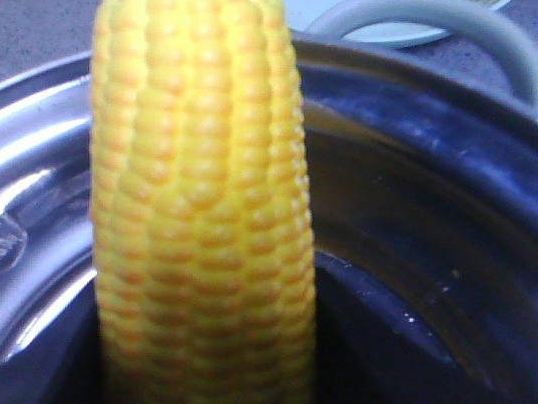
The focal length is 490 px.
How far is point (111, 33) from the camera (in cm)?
9.3
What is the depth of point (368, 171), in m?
0.141
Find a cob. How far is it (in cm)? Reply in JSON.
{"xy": [204, 291], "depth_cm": 9.0}
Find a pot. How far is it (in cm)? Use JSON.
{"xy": [423, 160], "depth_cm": 12.9}
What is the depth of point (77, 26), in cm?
33.3
